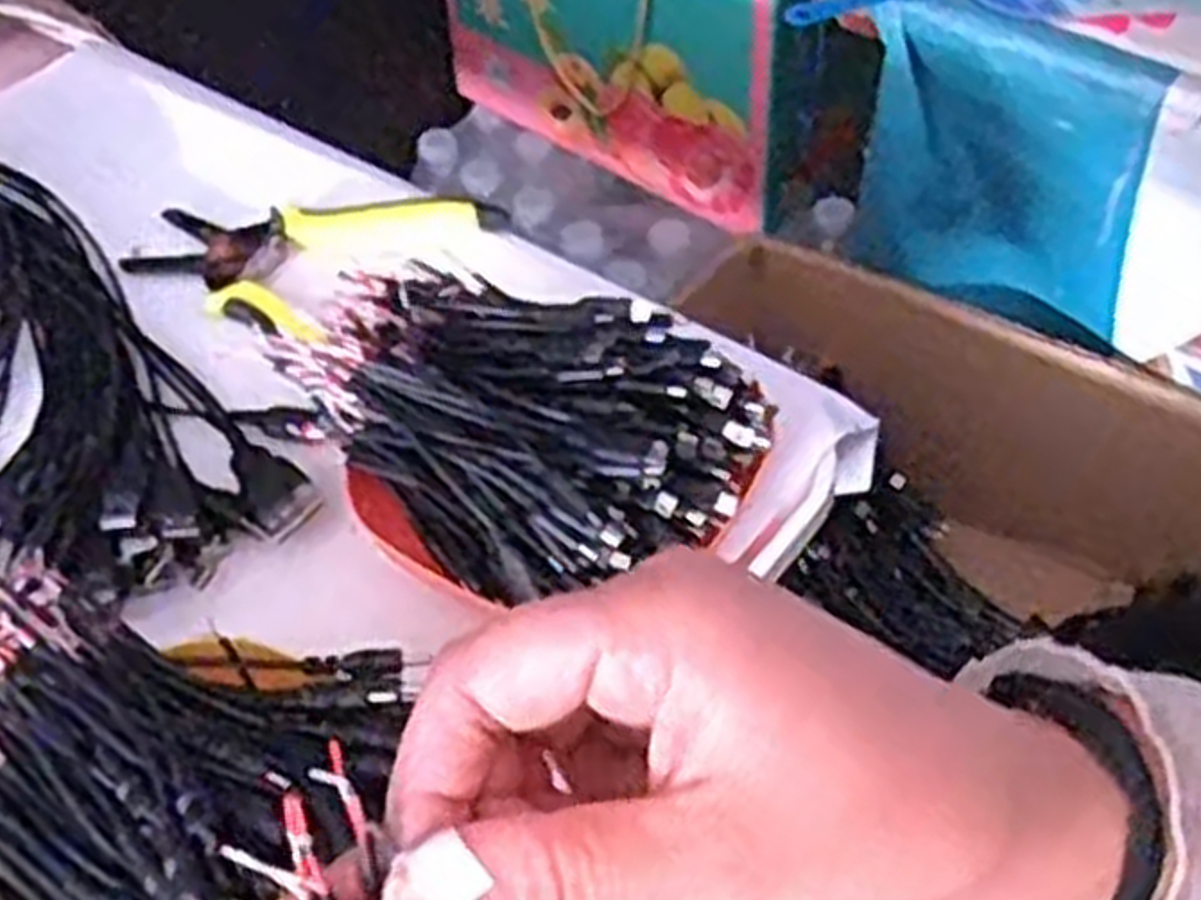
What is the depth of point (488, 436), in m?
0.479
